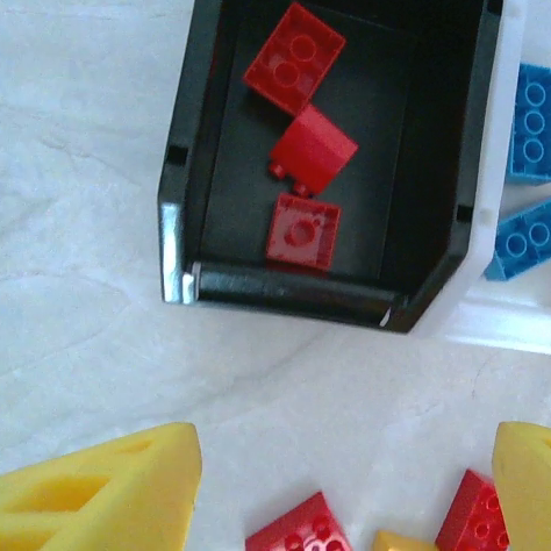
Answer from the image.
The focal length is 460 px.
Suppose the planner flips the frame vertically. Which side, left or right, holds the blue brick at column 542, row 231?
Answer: right
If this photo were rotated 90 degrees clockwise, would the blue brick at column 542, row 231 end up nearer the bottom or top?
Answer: bottom
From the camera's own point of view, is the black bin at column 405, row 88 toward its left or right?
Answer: right
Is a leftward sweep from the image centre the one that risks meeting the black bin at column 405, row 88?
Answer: no
